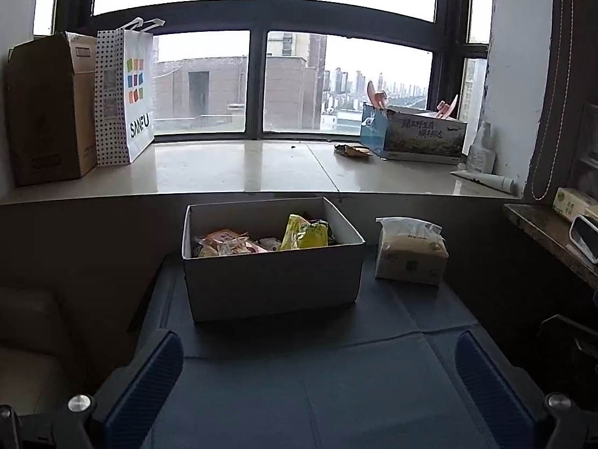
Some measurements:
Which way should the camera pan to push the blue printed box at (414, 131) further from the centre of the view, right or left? Left.
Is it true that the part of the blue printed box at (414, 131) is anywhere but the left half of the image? Yes.
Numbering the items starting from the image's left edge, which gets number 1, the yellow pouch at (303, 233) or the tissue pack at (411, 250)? The yellow pouch.
